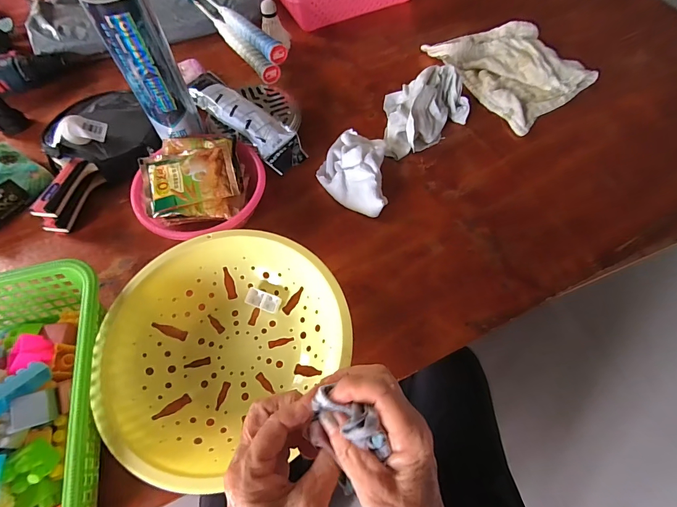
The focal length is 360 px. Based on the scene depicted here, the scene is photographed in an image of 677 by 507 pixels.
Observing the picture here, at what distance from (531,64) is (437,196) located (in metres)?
0.312

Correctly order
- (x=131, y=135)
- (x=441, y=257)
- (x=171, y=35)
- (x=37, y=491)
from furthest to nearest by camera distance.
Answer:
1. (x=171, y=35)
2. (x=131, y=135)
3. (x=441, y=257)
4. (x=37, y=491)

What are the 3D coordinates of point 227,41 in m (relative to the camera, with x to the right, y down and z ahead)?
(-0.195, -0.372, 0.627)

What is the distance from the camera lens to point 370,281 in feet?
1.492

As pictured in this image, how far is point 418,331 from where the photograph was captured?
0.429 meters

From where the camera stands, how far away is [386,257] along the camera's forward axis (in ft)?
1.546

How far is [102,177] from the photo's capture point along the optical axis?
0.520 metres

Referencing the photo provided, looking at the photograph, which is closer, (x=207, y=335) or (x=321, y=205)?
(x=207, y=335)

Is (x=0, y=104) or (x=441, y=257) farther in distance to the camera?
(x=0, y=104)

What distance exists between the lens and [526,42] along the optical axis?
634 millimetres

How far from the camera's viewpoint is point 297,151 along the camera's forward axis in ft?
1.652

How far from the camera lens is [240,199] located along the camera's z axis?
482 mm

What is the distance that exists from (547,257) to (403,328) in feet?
0.705

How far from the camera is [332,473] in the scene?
245mm

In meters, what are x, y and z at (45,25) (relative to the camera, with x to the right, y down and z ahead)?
(-0.525, -0.409, 0.643)

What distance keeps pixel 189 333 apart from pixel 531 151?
54.7 cm

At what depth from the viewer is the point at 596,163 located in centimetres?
52.3

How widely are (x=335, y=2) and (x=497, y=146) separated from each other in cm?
41.9

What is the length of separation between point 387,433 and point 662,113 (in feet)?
2.209

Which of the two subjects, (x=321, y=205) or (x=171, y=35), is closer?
(x=321, y=205)

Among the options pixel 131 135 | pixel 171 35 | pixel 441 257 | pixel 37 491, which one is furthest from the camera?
pixel 171 35

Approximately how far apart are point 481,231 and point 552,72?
343 mm

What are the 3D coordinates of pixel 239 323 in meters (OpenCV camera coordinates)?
(-0.119, 0.085, 0.435)
